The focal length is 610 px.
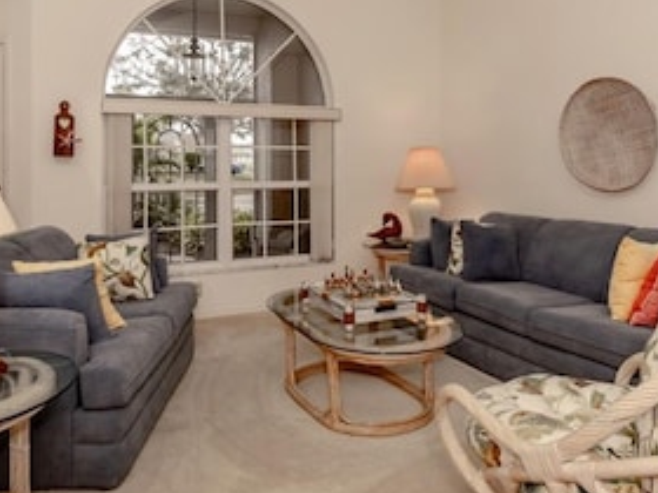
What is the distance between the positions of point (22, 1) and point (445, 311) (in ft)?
11.8

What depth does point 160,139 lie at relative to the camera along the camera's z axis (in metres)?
4.71

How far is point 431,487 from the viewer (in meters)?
2.20

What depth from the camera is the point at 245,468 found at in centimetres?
234

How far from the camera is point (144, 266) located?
11.1 feet

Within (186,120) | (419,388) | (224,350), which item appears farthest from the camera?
(186,120)

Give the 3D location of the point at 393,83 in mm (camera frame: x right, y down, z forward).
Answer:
(570, -1450, 5287)

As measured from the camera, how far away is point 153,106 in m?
4.47

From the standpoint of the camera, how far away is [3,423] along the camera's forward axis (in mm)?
1614

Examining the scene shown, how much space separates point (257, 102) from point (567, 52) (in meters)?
2.39

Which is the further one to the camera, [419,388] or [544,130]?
[544,130]

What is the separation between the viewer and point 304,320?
2.98m

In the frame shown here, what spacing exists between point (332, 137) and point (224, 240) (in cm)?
126

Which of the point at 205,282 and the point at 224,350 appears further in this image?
the point at 205,282

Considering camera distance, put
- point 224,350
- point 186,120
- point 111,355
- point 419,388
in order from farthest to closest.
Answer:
point 186,120 > point 224,350 > point 419,388 > point 111,355

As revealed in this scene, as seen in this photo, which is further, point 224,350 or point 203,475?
point 224,350

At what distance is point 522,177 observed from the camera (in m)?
4.48

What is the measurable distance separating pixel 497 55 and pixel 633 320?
2.63 meters

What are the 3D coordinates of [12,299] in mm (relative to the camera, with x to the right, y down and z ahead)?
(-1178, 192, 2274)

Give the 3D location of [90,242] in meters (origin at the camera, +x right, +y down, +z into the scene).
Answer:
(-1.39, -0.03, 3.53)

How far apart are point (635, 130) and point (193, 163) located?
3159 millimetres

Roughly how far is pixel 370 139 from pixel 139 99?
1.93 meters

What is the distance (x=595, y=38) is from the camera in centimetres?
378
